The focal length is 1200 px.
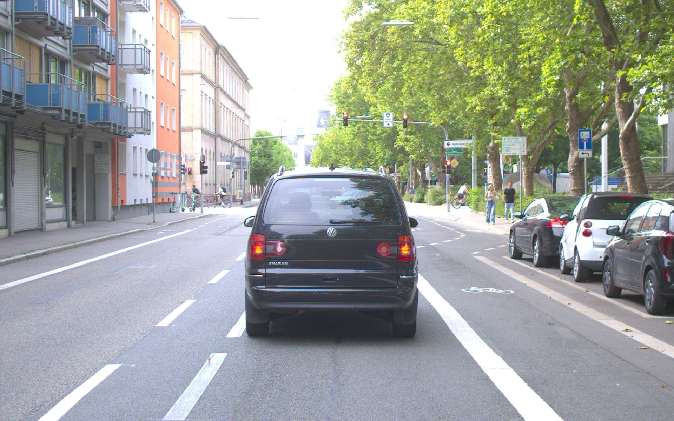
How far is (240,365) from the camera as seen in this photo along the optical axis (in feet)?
34.5

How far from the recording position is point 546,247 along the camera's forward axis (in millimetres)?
24465

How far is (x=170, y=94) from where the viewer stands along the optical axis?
6542cm

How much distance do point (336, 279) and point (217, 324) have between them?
9.34ft

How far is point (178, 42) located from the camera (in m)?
68.7

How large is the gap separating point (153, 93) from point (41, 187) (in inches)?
856

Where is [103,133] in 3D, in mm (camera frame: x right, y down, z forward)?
(-9165, -2841, 47539)

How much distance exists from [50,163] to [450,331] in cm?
2821

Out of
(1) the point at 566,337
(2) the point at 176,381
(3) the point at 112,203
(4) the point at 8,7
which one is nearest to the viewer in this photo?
(2) the point at 176,381

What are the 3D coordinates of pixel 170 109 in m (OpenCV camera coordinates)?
(-8.92, -5.19, 65.35)

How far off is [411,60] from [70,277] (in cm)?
4715

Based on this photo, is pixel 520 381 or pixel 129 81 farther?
pixel 129 81

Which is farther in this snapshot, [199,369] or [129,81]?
[129,81]

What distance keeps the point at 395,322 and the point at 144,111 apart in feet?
136

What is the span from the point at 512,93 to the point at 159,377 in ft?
139

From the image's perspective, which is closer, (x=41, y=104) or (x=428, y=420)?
(x=428, y=420)

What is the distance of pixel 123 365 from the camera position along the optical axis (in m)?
10.5

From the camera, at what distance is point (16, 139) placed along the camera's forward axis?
116ft

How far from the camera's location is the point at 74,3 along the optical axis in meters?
37.9

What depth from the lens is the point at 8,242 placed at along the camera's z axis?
31592 millimetres

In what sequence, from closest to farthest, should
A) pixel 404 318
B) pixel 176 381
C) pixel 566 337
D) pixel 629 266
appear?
pixel 176 381
pixel 404 318
pixel 566 337
pixel 629 266

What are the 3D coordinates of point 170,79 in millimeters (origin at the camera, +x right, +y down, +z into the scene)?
(-8944, -6860, 65593)

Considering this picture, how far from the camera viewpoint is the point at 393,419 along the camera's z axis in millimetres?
8066
